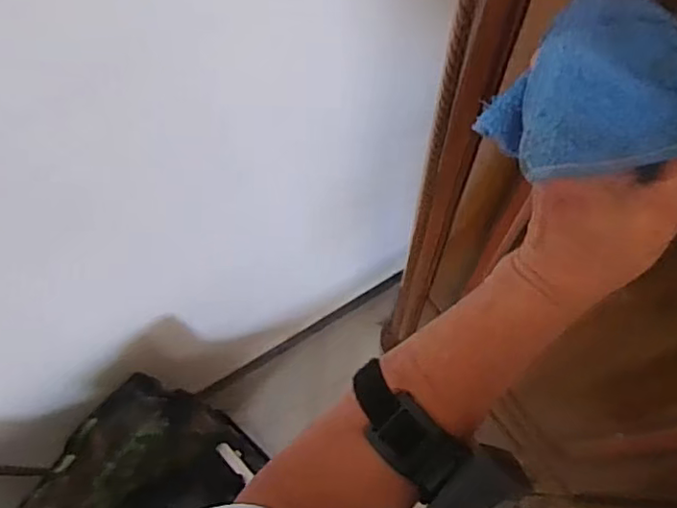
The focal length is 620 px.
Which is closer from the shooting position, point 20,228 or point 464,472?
point 464,472

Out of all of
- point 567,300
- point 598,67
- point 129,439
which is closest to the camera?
point 598,67

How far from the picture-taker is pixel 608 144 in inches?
10.93

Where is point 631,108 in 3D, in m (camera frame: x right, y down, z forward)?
(0.127, -0.062, 0.271)

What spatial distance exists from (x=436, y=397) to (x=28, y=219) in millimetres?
784

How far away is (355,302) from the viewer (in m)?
1.483

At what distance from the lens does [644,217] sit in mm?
289

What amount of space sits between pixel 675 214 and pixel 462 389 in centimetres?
14.0

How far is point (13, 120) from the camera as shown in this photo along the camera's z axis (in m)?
0.841

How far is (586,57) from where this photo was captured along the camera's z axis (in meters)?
0.283

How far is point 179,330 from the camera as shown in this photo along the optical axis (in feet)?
3.621

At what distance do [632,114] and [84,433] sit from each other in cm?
88.4

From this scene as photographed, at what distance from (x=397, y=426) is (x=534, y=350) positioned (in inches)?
3.50

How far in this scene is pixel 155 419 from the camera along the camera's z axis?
1.051 metres

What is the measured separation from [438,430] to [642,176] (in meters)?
0.170

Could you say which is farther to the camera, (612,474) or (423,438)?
(612,474)

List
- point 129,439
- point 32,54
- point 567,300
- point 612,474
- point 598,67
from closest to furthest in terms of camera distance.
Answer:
point 598,67 < point 567,300 < point 612,474 < point 32,54 < point 129,439

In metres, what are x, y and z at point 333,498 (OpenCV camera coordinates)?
(-0.003, 0.150, 0.364)

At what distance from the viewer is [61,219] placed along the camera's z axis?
98.1 cm

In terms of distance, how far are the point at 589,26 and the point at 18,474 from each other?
3.488 ft

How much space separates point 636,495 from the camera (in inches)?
27.63

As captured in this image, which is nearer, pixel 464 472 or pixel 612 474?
pixel 464 472

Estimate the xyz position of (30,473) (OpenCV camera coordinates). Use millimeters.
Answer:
(-513, 369, 1008)
